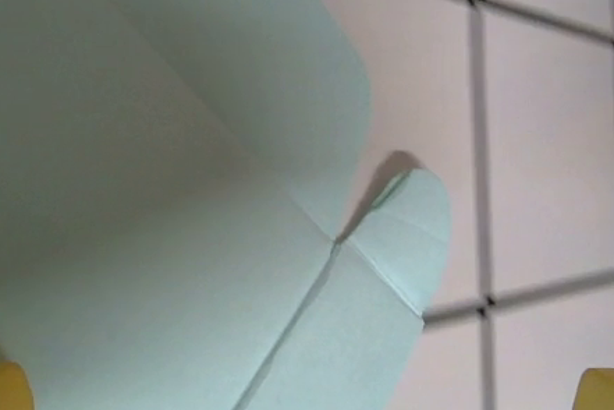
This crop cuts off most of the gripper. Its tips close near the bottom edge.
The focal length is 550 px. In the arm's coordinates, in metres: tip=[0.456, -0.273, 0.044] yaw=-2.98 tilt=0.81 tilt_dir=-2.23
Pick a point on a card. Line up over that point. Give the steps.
Card: at (102, 204)
Going straight down, the gripper lands at: (208, 357)
Gap right in the image: about -0.023 m
Gap up in the image: about 0.033 m
Image right, in the arm's axes = (cos(yaw), sin(yaw)) = (cos(-2.98), sin(-2.98)) = (-0.987, -0.161)
Image up, in the arm's axes = (-sin(yaw), cos(yaw)) = (0.161, -0.987)
Move = gap right * image right + gap up * image up = -0.023 * (-0.987, -0.161) + 0.033 * (0.161, -0.987) = (0.028, -0.029) m
Target = tip + move = (0.456, -0.273) + (0.028, -0.029) = (0.484, -0.302) m
Length of the move = sqrt(0.028^2 + (-0.029)^2) = 0.040 m
Lined up before the move (within 0.02 m)? 0.040 >= 0.02, so no
